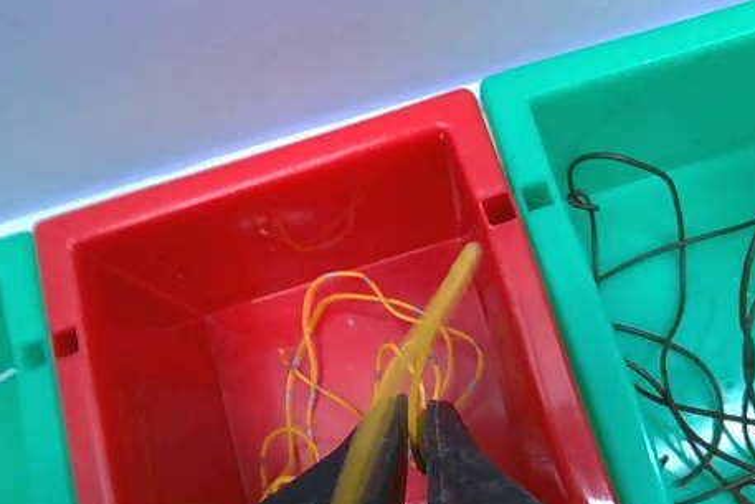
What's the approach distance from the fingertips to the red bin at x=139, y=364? approx. 2.5cm
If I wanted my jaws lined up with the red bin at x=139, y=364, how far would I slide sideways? 7.7cm left
